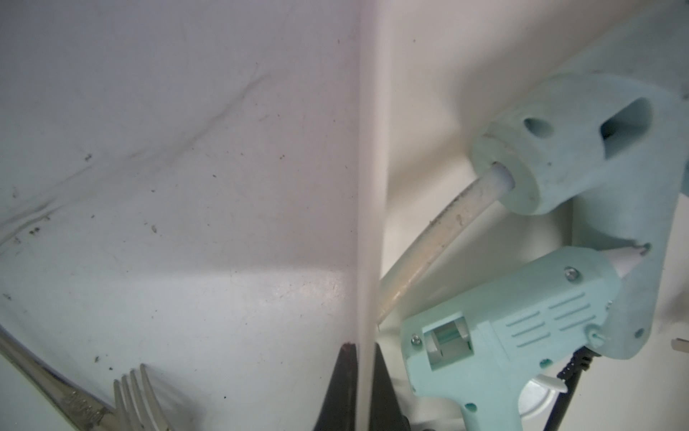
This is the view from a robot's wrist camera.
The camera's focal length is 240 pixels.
Question: What distance is the spot at (257, 96) from the camera at? Measure in inches.
Answer: Roughly 3.8 in.

Question: What distance is the spot at (559, 292) from the camera at? Measure in inches.
Answer: Roughly 3.8 in.

Question: What distance is the spot at (422, 384) from the camera at? Measure in inches.
Answer: Roughly 4.2 in.

Question: What distance is the spot at (296, 368) from the camera at? Measure in inches.
Answer: Roughly 5.3 in.

Question: What distance is the spot at (258, 253) from the camera at? Measure in inches.
Answer: Roughly 4.5 in.

Question: What distance is the spot at (383, 367) from the camera at? Measure in inches.
Answer: Roughly 3.0 in.

Question: Please report the distance between the lens and the spot at (632, 230). Measure in inches.
Answer: Roughly 3.6 in from the viewpoint.

